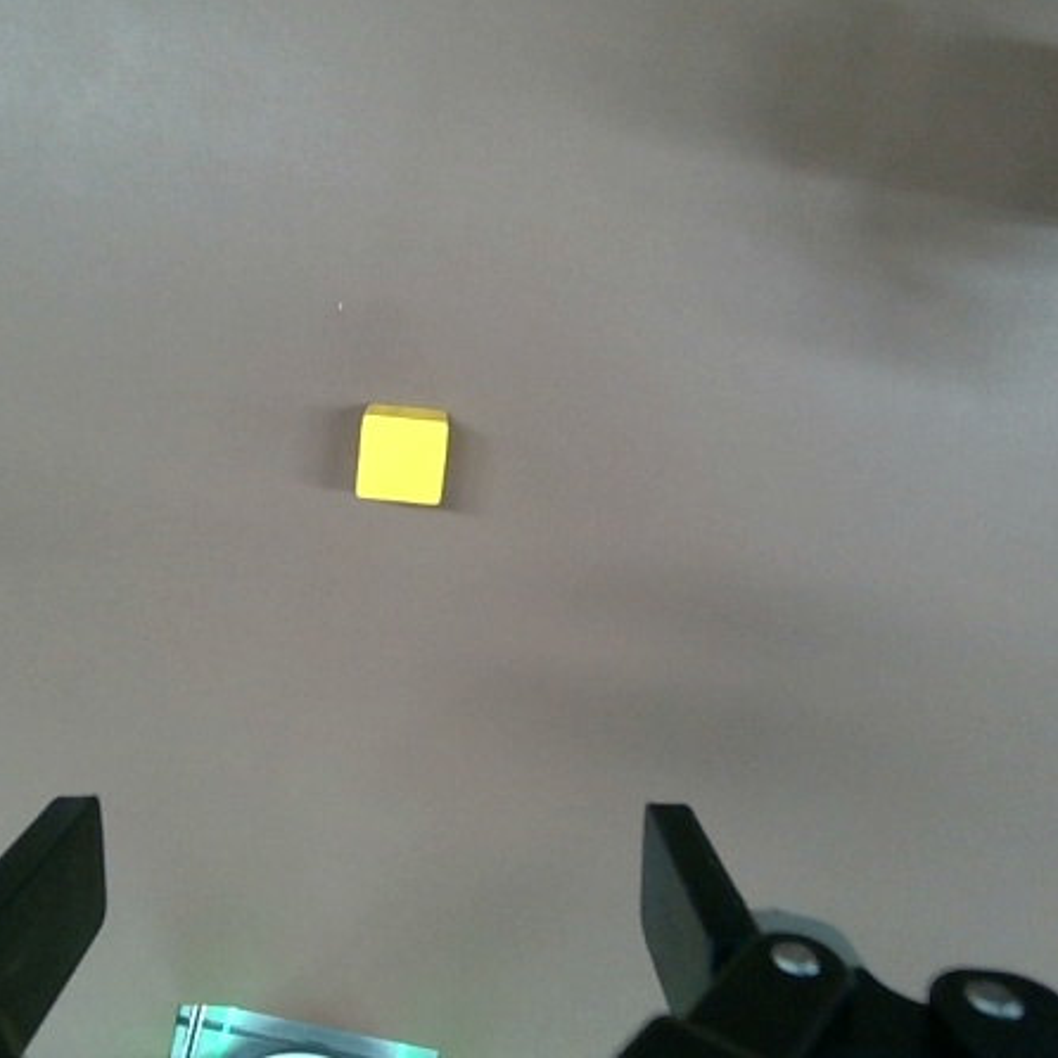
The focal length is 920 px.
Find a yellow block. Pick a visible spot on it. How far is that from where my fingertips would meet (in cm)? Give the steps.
Where the fingertips would meet: at (382, 826), depth ≈ 16.4 cm
Yellow block: at (402, 451), depth ≈ 52.7 cm
Ahead = object depth - fingertip depth = 52.7 - 16.4 = 36.3 cm
Right of the fingertips ≈ -1.2 cm
Down from the fingertips ≈ -8.3 cm
Straight-line distance = √(ahead² + right² + down²) = √(36.3² + (-1.2)² + (-8.3)²) = 37.3 cm
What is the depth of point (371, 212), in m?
0.542
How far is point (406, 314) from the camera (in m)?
0.556
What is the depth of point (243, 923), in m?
0.650
